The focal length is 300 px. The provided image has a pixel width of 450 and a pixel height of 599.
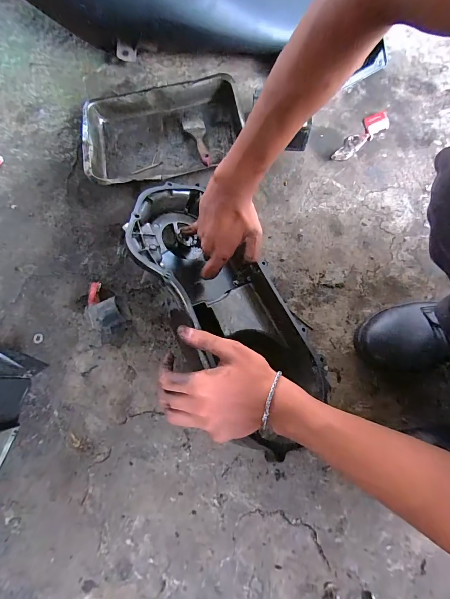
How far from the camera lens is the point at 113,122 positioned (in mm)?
583

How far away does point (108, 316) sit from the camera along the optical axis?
1.605ft

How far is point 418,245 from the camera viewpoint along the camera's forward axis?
1.710 ft

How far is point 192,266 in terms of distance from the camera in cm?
47.8

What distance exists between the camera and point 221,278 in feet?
1.60

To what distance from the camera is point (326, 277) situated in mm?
523

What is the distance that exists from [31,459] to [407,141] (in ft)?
2.85

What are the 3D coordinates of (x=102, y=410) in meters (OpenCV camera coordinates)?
(-0.193, 0.172, 0.503)

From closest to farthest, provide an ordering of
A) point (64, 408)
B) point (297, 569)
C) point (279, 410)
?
1. point (279, 410)
2. point (297, 569)
3. point (64, 408)

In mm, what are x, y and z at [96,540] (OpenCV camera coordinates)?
(-181, 339, 469)

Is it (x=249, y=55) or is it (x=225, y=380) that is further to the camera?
(x=249, y=55)

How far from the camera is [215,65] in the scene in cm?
61.3

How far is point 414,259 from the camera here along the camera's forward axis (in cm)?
51.6

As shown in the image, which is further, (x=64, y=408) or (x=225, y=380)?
(x=64, y=408)

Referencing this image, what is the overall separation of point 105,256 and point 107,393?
9.18 inches

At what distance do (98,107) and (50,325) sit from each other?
0.43 meters

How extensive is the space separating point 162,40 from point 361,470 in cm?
79.3

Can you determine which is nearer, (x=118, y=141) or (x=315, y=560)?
(x=315, y=560)

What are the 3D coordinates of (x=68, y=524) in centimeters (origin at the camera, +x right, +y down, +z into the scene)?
(-22.2, 31.8, 47.1)

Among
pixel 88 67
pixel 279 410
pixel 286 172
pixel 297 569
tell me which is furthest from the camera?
pixel 88 67

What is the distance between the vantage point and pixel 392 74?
1.906ft

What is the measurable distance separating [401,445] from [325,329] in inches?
9.76

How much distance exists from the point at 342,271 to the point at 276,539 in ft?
1.38
